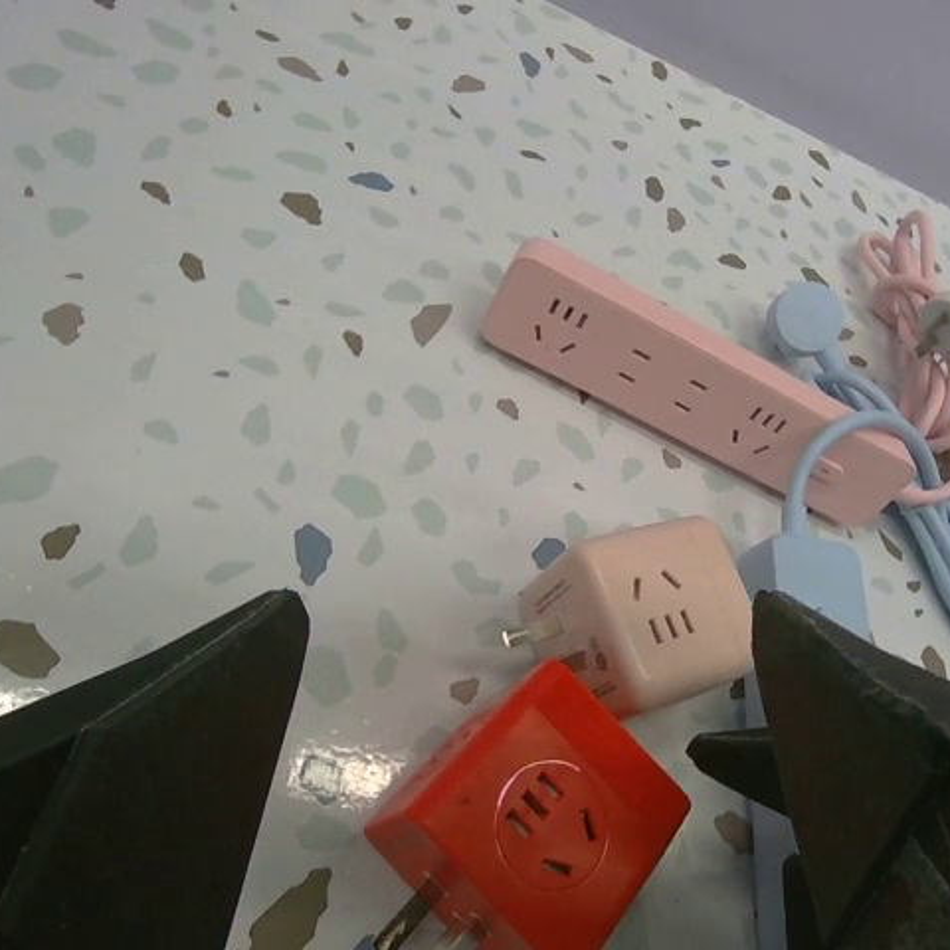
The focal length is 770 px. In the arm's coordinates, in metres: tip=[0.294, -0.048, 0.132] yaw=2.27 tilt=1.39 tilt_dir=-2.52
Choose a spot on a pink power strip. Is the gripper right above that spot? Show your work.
Pink power strip: at (563, 315)
Where the gripper would land: (388, 739)
Offset right in the picture ≈ 0.046 m
Offset up in the picture ≈ 0.163 m
Picture right, in the arm's axes = (cos(yaw), sin(yaw)) = (cos(2.27), sin(2.27)) = (-0.644, 0.765)
Picture up, in the arm's axes = (-sin(yaw), cos(yaw)) = (-0.765, -0.644)
Move = offset right × picture right + offset up × picture up = 0.046 × (-0.644, 0.765) + 0.163 × (-0.765, -0.644) = (-0.154, -0.070) m
New position = tip + move = (0.294, -0.048) + (-0.154, -0.070) = (0.140, -0.118) m
Length of the move = √((-0.154)² + (-0.070)²) = 0.169 m
Lined up (within 0.02 m)? 0.169 ≥ 0.02, so no
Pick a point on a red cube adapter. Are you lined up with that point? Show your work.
Red cube adapter: at (531, 830)
Where the gripper would land: (388, 739)
Offset right in the picture ≈ 0.027 m
Offset up in the picture ≈ -0.032 m
Picture right, in the arm's axes = (cos(yaw), sin(yaw)) = (cos(2.27), sin(2.27)) = (-0.644, 0.765)
Picture up, in the arm's axes = (-sin(yaw), cos(yaw)) = (-0.765, -0.644)
Move = offset right × picture right + offset up × picture up = 0.027 × (-0.644, 0.765) + (-0.032) × (-0.765, -0.644) = (0.007, 0.041) m
New position = tip + move = (0.294, -0.048) + (0.007, 0.041) = (0.301, -0.007) m
Length of the move = √(0.007² + 0.041²) = 0.042 m
Lined up (within 0.02 m)? 0.042 ≥ 0.02, so no
